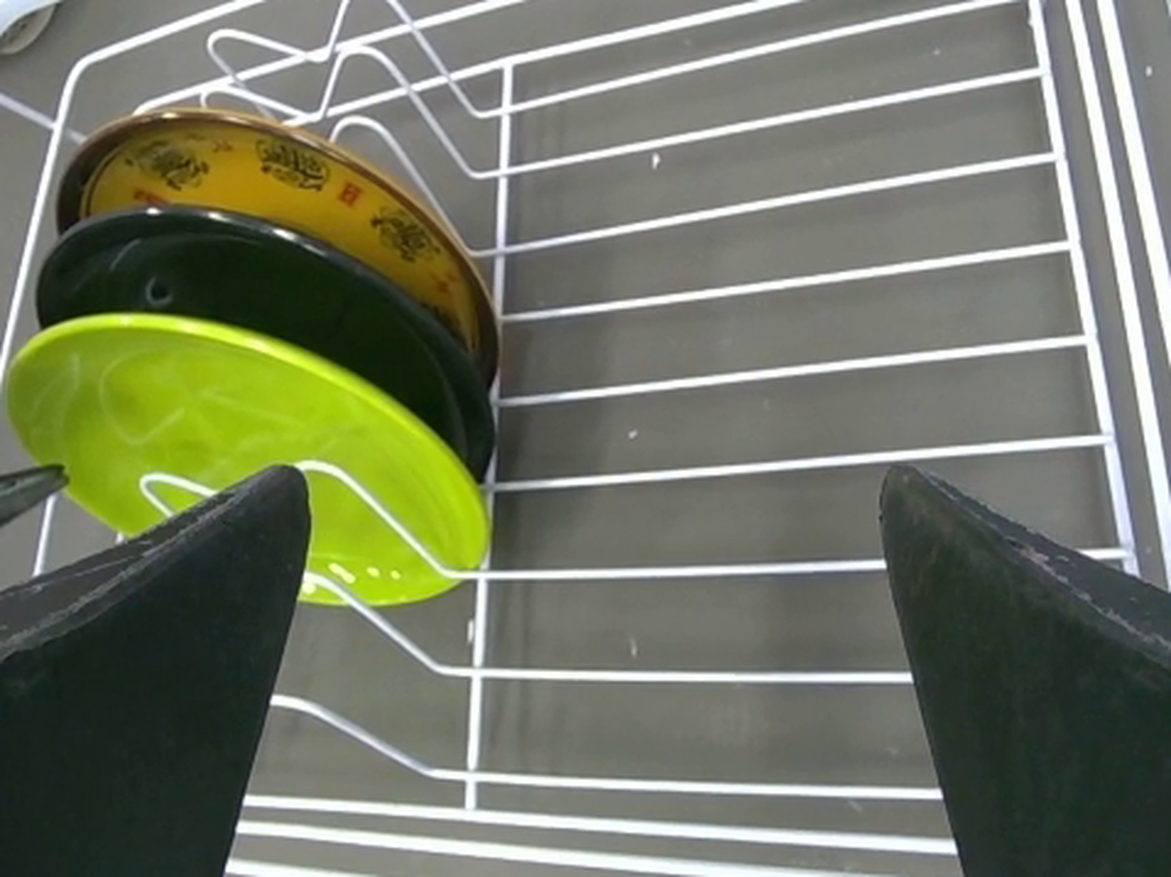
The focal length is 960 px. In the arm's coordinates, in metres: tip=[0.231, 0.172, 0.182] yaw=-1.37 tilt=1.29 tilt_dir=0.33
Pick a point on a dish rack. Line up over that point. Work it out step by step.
Dish rack: at (652, 726)
Going straight down, the gripper lands at: (818, 614)
Gap right in the picture ≈ -0.055 m
Gap up in the picture ≈ -0.032 m
Picture right, in the arm's axes = (cos(yaw), sin(yaw)) = (cos(-1.37), sin(-1.37)) = (0.199, -0.980)
Picture up, in the arm's axes = (-sin(yaw), cos(yaw)) = (0.980, 0.199)
Move = gap right × picture right + gap up × picture up = -0.055 × (0.199, -0.980) + (-0.032) × (0.980, 0.199) = (-0.042, 0.048) m
New position = tip + move = (0.231, 0.172) + (-0.042, 0.048) = (0.189, 0.220) m
Distance to move = √((-0.042)² + 0.048²) = 0.064 m
Lined up before moving (within 0.02 m)? 0.064 ≥ 0.02, so no
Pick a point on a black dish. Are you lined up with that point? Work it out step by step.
Black dish: at (202, 263)
Going straight down, the gripper lands at: (818, 614)
Gap right in the picture ≈ -0.144 m
Gap up in the picture ≈ 0.090 m
Picture right, in the arm's axes = (cos(yaw), sin(yaw)) = (cos(-1.37), sin(-1.37)) = (0.199, -0.980)
Picture up, in the arm's axes = (-sin(yaw), cos(yaw)) = (0.980, 0.199)
Move = gap right × picture right + gap up × picture up = -0.144 × (0.199, -0.980) + 0.090 × (0.980, 0.199) = (0.060, 0.159) m
New position = tip + move = (0.231, 0.172) + (0.060, 0.159) = (0.291, 0.331) m
Distance to move = √(0.060² + 0.159²) = 0.170 m
Lined up (within 0.02 m)? 0.170 ≥ 0.02, so no
